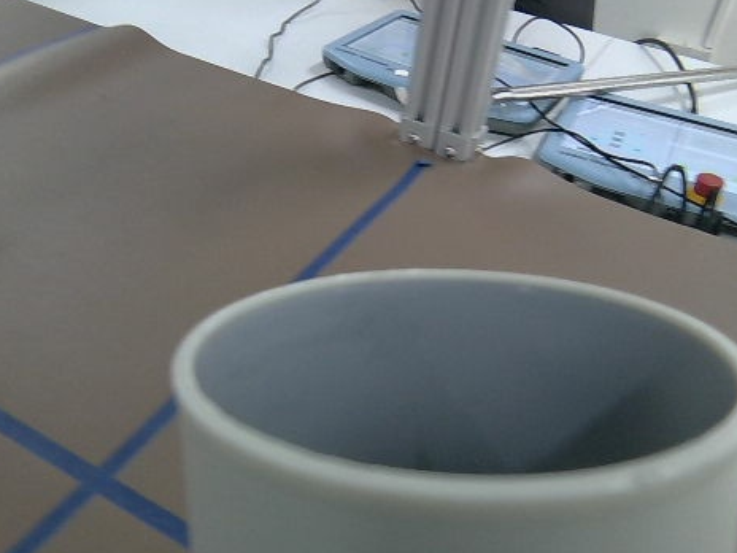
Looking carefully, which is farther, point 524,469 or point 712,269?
point 712,269

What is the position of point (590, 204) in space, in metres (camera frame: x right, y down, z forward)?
(0.174, -0.057, 0.575)

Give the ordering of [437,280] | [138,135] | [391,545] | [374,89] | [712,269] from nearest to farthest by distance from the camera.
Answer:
[391,545] → [437,280] → [712,269] → [138,135] → [374,89]

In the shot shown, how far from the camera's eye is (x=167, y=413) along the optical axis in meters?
0.377

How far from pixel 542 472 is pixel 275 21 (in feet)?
3.430

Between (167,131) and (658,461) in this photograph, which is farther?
(167,131)

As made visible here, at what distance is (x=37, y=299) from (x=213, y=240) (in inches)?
4.53

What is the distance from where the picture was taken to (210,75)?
2.256ft

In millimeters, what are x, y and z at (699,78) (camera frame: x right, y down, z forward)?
(463, -277, 1017)

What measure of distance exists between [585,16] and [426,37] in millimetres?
895

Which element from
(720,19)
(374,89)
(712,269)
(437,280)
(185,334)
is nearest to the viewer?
(437,280)

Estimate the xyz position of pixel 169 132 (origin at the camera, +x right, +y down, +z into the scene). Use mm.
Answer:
(-163, -118, 600)

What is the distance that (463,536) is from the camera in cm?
8.7

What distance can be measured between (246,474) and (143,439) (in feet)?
0.949

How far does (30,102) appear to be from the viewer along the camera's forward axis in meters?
0.618

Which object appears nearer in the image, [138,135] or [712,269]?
[712,269]

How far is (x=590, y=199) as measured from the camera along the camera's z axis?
580 mm

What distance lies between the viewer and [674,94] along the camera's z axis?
986 millimetres

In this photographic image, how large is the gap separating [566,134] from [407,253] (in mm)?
403

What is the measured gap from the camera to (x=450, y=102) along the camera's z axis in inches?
22.61

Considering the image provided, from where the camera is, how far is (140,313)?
17.01 inches

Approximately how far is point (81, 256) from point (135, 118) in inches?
7.47

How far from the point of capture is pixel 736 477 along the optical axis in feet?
0.571
